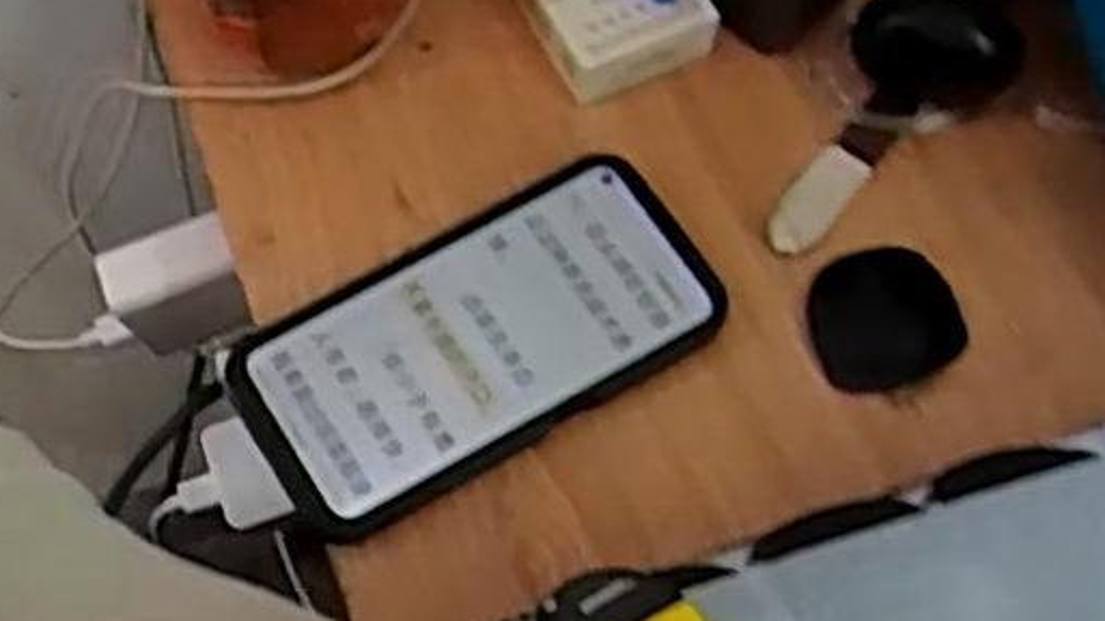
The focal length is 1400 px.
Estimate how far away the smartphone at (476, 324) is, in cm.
48.3
